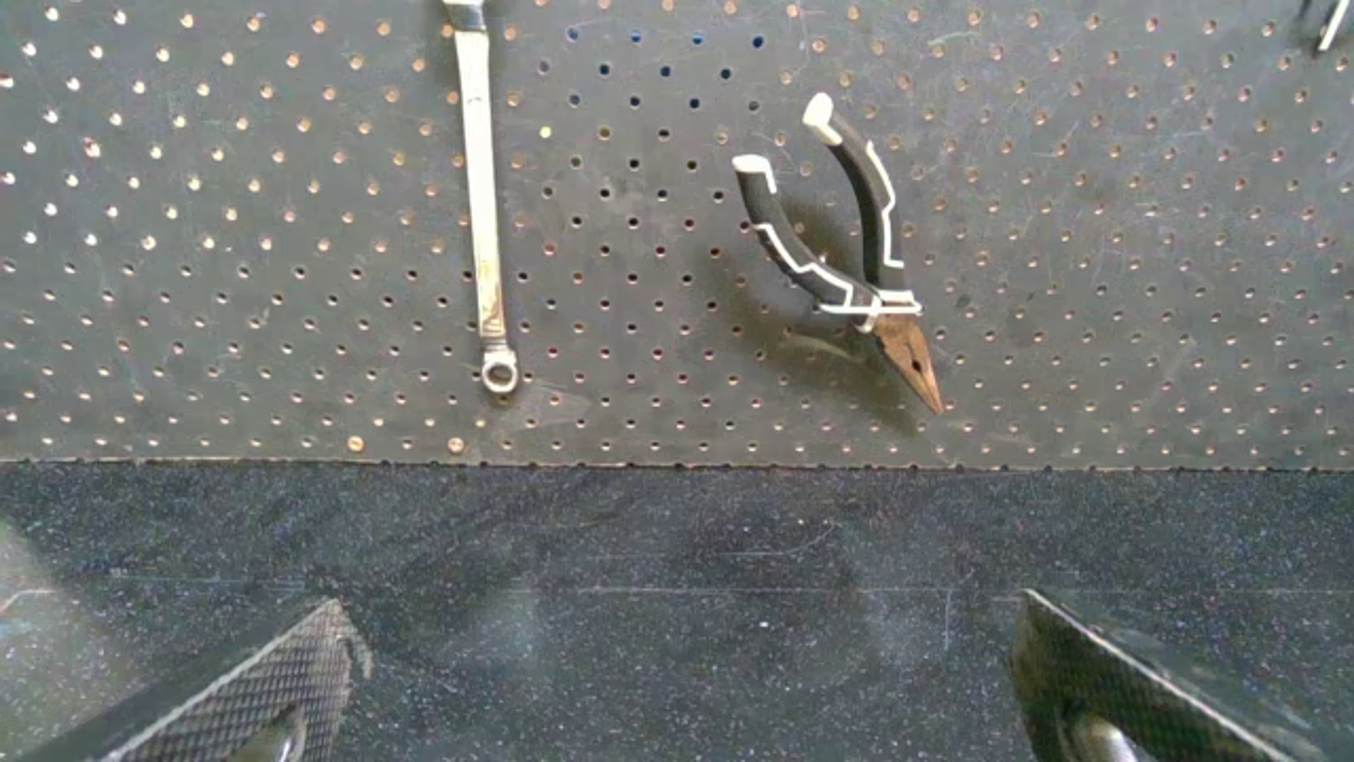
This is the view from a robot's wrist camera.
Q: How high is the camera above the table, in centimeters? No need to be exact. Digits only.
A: 23
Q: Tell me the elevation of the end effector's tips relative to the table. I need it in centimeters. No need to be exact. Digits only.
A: 15
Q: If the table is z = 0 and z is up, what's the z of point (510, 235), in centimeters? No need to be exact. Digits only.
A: 12
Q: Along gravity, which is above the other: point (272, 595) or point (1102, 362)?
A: point (1102, 362)
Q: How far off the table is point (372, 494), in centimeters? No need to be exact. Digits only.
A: 0
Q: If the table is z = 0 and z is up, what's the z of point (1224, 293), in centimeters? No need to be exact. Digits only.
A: 11
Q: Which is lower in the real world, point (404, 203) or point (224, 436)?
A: point (224, 436)
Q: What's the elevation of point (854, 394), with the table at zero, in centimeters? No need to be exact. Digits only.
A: 5
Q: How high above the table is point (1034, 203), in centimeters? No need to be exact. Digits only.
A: 15
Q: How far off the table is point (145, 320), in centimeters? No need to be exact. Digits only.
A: 8
